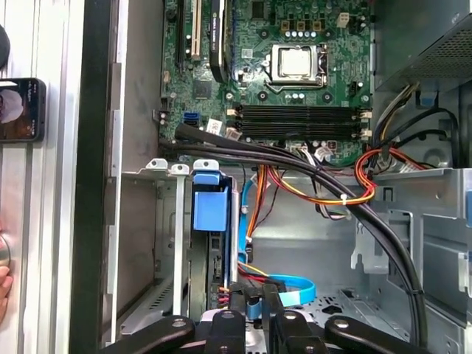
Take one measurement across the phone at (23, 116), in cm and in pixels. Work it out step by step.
Actual span ≈ 7.8 cm
Edges: (23, 78), (23, 141)
Span in the image = 141 − 78 = 63 px
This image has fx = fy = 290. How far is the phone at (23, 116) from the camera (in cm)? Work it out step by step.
Distance from the camera = focal length × actual span ÷ span in the image = 290 × 7.8 ÷ 63 = 35.9 cm
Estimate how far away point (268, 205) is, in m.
0.35
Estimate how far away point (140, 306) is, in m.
0.24
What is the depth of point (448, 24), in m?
0.22
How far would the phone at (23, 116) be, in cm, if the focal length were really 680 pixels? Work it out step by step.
Distance from the camera = focal length × actual span ÷ span in the image = 680 × 7.8 ÷ 63 = 84.2 cm
